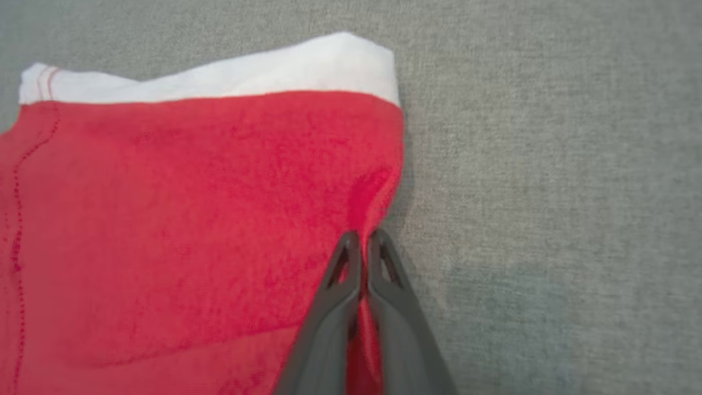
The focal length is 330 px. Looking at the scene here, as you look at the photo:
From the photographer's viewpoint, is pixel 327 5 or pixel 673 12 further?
pixel 327 5

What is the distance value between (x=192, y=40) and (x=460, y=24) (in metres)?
0.123

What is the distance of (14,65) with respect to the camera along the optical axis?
0.204 metres

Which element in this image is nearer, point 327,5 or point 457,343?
point 457,343

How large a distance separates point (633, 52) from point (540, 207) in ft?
0.200

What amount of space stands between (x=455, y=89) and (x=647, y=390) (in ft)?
0.347

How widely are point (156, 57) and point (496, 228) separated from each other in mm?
174

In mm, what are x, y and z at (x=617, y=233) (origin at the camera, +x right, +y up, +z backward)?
(78, -10, -95)

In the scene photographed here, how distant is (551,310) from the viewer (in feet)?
0.308

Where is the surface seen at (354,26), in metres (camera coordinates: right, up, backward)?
(0.001, 0.070, -0.138)

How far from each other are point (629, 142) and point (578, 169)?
0.057 feet

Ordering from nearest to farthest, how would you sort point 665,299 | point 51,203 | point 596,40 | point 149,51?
point 665,299 < point 596,40 < point 51,203 < point 149,51

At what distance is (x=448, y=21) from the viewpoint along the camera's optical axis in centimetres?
12.7

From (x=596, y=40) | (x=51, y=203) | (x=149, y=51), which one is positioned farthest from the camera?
(x=149, y=51)

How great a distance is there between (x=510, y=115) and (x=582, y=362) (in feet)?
0.255

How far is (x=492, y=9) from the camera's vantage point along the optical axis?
124mm

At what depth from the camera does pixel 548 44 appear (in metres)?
0.115

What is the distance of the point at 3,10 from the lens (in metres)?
0.237

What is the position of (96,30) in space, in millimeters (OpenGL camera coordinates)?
(-146, 96, -188)

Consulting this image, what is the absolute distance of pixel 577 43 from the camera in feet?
0.368

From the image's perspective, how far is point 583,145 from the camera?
103mm

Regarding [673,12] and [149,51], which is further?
[149,51]

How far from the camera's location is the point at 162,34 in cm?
17.0
